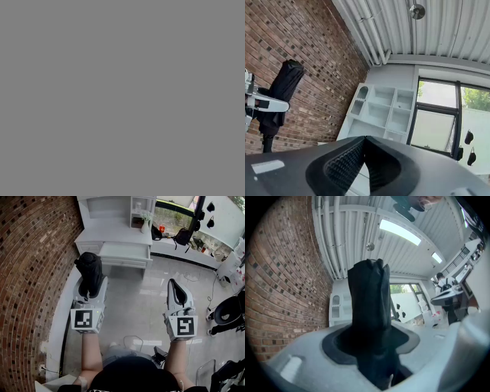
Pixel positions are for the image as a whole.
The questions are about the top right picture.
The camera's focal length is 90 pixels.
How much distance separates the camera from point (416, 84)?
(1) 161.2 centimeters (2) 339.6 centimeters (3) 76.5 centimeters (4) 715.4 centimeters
(1) 161.2 centimeters
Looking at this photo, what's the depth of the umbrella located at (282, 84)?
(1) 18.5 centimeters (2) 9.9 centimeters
(1) 18.5 centimeters
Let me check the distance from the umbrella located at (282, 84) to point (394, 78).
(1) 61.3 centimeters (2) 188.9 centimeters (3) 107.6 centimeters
(2) 188.9 centimeters
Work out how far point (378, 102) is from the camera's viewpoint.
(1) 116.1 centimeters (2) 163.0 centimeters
(2) 163.0 centimeters
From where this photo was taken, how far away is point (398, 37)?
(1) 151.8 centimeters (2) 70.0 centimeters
(1) 151.8 centimeters
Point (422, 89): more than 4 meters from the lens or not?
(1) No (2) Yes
(1) No
